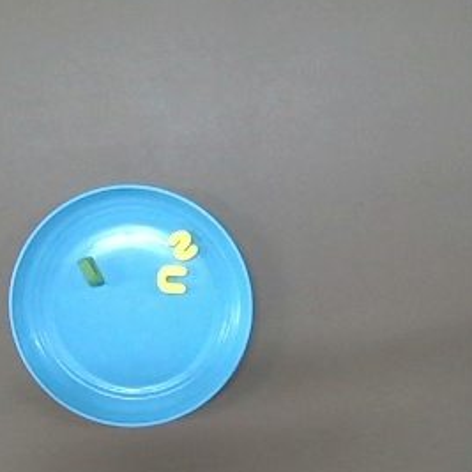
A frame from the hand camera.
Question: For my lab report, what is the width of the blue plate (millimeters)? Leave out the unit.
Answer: 196

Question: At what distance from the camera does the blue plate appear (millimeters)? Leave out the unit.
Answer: 574

